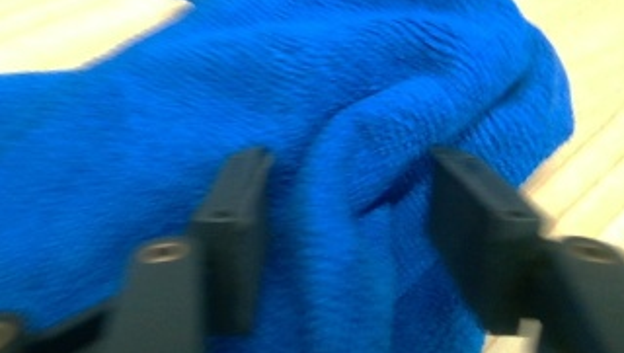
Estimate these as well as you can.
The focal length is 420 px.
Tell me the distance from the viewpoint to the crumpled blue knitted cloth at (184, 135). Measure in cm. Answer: ~10.0 cm
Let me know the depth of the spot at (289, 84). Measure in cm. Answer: ~10.9 cm
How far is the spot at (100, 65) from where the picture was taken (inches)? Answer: ~4.3 in
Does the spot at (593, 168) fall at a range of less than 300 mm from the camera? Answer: yes
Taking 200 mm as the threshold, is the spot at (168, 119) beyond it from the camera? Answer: no
